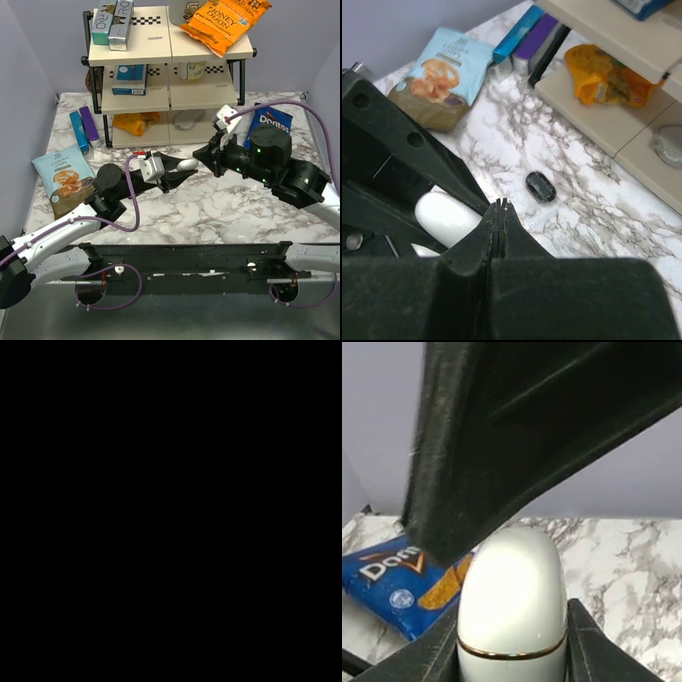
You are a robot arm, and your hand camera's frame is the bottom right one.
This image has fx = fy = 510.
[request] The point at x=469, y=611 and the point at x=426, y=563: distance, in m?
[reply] Straight line: 0.599 m.
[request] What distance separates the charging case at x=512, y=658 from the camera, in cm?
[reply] It's roughly 9.4 cm from the lens.
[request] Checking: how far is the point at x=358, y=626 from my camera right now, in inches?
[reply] Its depth is about 26.6 in.
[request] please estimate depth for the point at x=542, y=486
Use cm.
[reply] I'd say 13.0 cm.
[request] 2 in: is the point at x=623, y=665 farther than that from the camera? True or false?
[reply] true
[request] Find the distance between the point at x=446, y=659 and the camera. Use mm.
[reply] About 98 mm from the camera.
